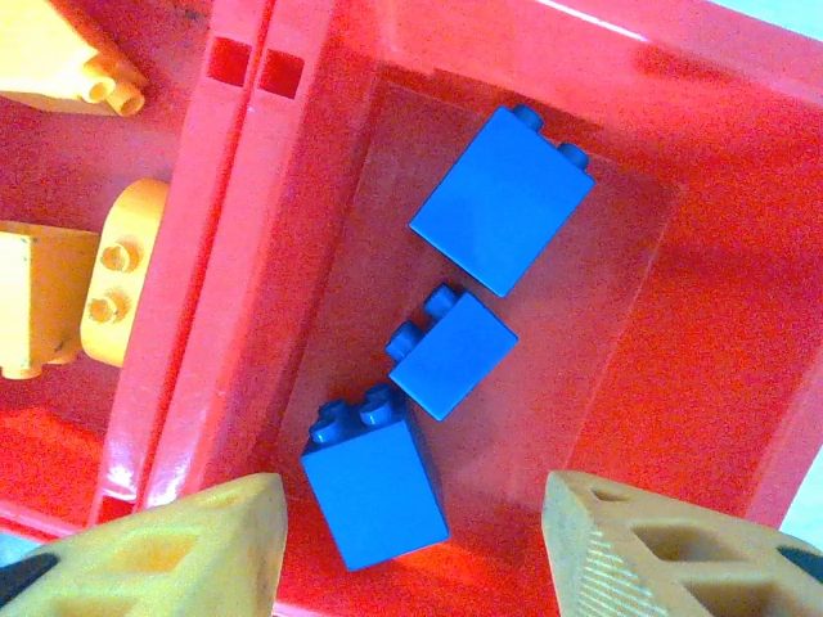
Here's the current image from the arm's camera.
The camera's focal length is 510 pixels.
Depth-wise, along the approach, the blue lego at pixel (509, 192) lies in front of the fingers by 6.1 cm.
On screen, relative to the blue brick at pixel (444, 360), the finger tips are lower.
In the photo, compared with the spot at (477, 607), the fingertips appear higher.
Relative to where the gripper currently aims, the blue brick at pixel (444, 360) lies 0.9 cm right and 0.0 cm up.
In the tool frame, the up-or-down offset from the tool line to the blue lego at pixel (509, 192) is 4.3 cm up.
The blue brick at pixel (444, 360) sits 13.6 cm from the camera.
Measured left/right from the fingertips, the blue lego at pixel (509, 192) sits 2.5 cm right.
